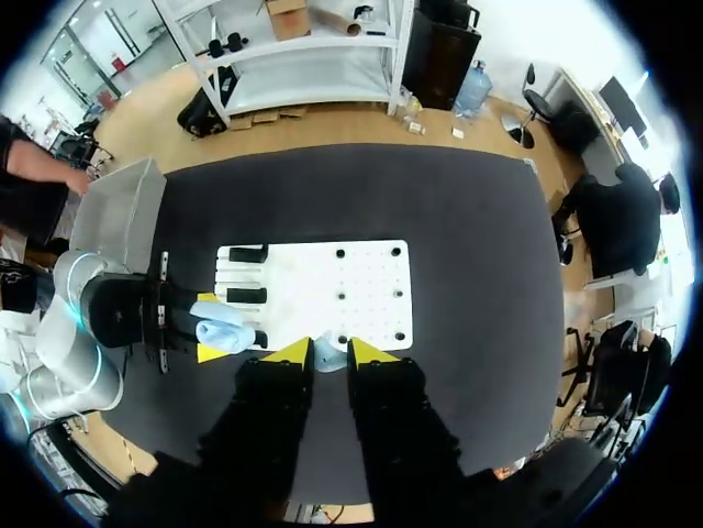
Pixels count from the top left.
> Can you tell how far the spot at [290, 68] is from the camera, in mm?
1257 mm.
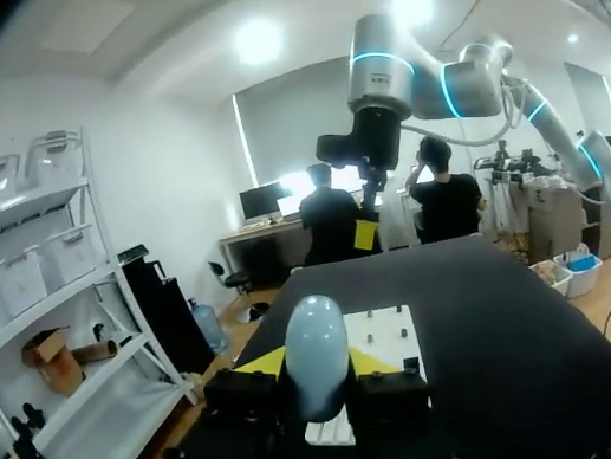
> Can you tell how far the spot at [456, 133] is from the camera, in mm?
2307 mm.
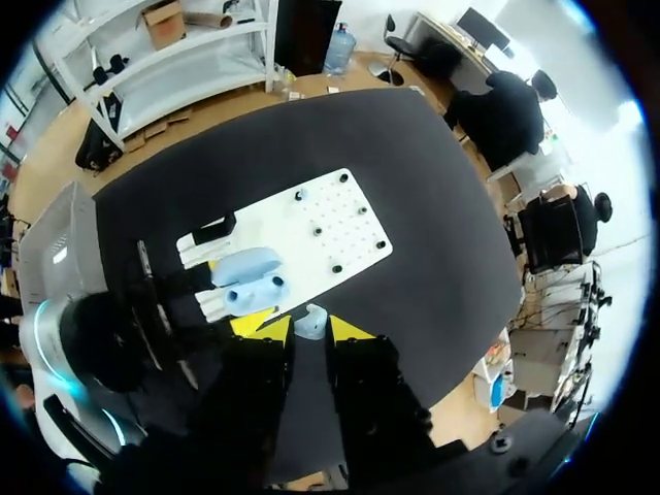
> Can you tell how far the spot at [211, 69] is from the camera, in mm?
1040 mm.
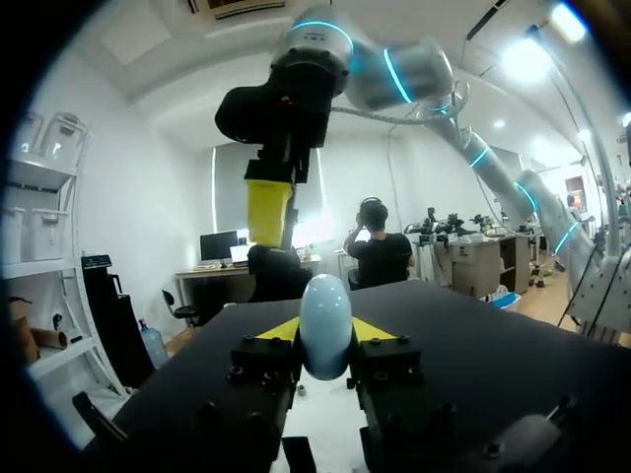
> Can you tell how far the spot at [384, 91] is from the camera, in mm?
222 mm.
